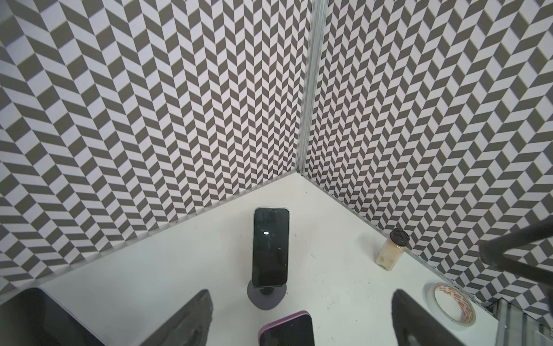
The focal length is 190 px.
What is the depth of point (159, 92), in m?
0.407
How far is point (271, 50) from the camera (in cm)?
53.5
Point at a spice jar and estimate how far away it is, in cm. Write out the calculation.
Pixel: (398, 239)
Edges: (382, 266), (403, 230)
Apparent size = sqrt((403 - 382)**2 + (266 - 230)**2) = 42 px
Actual size ~ 10.4 cm
Distance = focal length * actual size / apparent size = 190 * 10.4 / 42 = 47.0 cm
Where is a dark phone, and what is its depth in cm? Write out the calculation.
Pixel: (271, 219)
Edges: (252, 247), (288, 247)
Apparent size = 288 - 252 = 36 px
Actual size ~ 6.9 cm
Distance = focal length * actual size / apparent size = 190 * 6.9 / 36 = 36.4 cm
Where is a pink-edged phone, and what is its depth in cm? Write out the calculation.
Pixel: (290, 330)
Edges: (261, 328), (312, 328)
Apparent size = 312 - 261 = 51 px
Actual size ~ 6.8 cm
Distance = focal length * actual size / apparent size = 190 * 6.8 / 51 = 25.3 cm
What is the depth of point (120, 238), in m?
0.488
